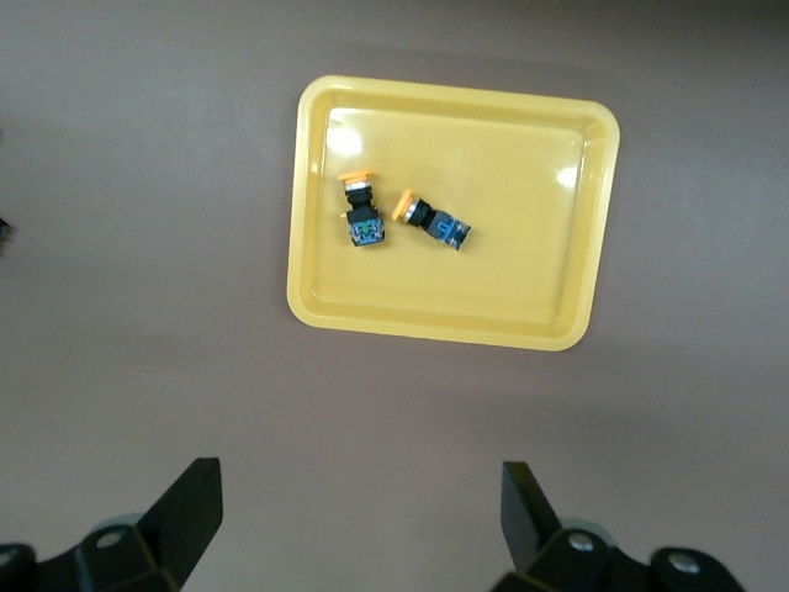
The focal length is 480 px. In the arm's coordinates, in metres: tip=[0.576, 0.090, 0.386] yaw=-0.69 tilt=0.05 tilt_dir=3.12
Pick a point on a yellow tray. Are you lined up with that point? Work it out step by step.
Yellow tray: pixel (519, 165)
Spot straight below the gripper: (397, 299)
Gap right in the image ≈ 0.136 m
Gap up in the image ≈ 0.149 m
Image right, in the arm's axes = (cos(yaw), sin(yaw)) = (cos(-0.69), sin(-0.69)) = (0.771, -0.637)
Image up, in the arm's axes = (-sin(yaw), cos(yaw)) = (0.637, 0.771)
Move = gap right × image right + gap up × image up = 0.136 × (0.771, -0.637) + 0.149 × (0.637, 0.771) = (0.200, 0.028) m
Target = tip + move = (0.576, 0.090) + (0.200, 0.028) = (0.776, 0.118) m
Length of the move = √(0.200² + 0.028²) = 0.202 m
Lined up (within 0.02 m)? 0.202 ≥ 0.02, so no
